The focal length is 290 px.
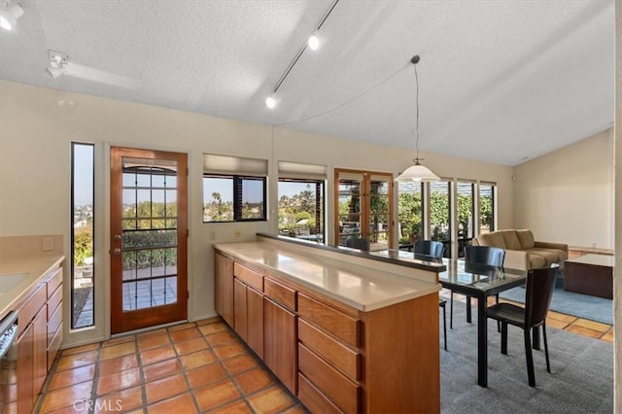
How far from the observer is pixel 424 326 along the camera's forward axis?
5.66ft

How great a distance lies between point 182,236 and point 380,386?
281 centimetres

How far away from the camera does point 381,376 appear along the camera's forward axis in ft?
5.01

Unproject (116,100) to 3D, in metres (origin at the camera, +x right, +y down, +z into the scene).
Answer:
(-2.07, -1.13, 3.12)

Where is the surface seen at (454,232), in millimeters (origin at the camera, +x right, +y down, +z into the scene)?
(3158, 567, 6453)

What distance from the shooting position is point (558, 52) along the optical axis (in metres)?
3.27

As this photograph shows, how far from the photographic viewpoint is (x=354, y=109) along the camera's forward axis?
12.7 ft

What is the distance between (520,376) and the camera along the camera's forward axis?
7.80 ft

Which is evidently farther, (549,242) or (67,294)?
(549,242)

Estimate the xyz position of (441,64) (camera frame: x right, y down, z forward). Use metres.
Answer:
(1.40, -1.53, 3.14)

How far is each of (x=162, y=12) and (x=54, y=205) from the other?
7.01 ft

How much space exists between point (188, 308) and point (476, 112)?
16.0ft

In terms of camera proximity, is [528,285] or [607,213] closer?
[528,285]

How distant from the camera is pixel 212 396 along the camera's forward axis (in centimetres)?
220

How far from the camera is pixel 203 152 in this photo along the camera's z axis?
11.9 ft

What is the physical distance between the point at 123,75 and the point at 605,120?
27.1 ft

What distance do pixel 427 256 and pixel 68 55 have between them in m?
4.04

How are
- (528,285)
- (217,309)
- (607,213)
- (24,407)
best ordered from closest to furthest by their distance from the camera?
(24,407) < (528,285) < (217,309) < (607,213)

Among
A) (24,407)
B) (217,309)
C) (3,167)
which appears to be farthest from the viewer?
(217,309)

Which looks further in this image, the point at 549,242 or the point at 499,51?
the point at 549,242

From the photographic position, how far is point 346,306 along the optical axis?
158cm

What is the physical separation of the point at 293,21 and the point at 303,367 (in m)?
2.51

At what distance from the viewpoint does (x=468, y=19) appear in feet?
8.41
